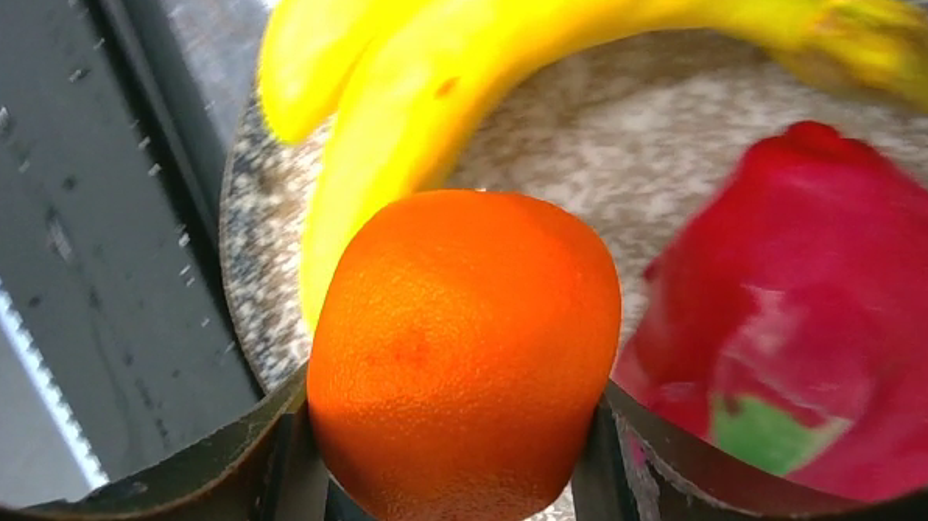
Operator: Would the left-right distance between the orange near (463, 319) and the red dragon fruit near (805, 336) start shrinking if the orange near (463, 319) rolled toward the left of the picture?
(a) yes
(b) no
Robot: b
Operator: If the orange near (463, 319) slid into the red dragon fruit near (805, 336), which way would the red dragon fruit near (805, 336) get knocked from the camera's view, right or left?
(a) left
(b) right
Robot: b
